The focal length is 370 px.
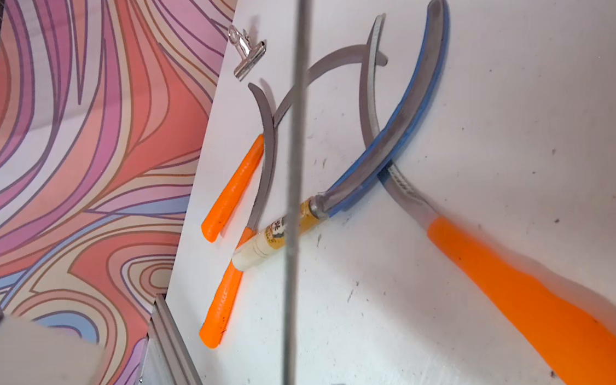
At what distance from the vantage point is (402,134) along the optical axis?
261mm

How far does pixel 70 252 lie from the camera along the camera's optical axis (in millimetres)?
545

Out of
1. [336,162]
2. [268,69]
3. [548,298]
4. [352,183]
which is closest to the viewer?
[548,298]

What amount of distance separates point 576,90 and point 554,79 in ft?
0.04

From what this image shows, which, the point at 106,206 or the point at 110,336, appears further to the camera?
the point at 110,336

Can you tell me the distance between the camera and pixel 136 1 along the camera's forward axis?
514mm

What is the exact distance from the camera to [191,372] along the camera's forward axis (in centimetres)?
46.8

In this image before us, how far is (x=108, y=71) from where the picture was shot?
51.7 centimetres

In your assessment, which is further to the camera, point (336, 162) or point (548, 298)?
point (336, 162)

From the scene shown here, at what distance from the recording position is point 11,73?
460 millimetres

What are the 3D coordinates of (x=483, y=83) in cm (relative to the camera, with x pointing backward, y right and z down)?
(-22.2, 10.3, -6.0)

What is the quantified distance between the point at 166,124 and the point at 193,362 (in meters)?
0.33

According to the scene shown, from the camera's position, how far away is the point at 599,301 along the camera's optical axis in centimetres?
16.4

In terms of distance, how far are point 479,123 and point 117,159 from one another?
511 millimetres

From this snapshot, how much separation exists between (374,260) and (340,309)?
0.05 meters

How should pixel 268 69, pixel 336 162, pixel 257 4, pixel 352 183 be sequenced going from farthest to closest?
pixel 257 4 → pixel 268 69 → pixel 336 162 → pixel 352 183

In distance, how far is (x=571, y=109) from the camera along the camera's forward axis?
0.607 ft

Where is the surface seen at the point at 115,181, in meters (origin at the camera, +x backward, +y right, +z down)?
(-0.555, -0.297, -0.016)

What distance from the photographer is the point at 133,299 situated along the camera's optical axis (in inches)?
24.16

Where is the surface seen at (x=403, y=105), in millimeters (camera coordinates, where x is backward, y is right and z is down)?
(-263, 67, -57)

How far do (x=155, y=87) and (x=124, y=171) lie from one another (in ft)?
0.42

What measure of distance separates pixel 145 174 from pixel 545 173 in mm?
541
